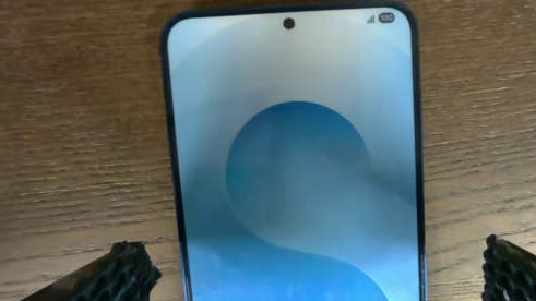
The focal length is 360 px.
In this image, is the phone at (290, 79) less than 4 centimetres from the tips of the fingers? no
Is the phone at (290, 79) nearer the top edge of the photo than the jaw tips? yes
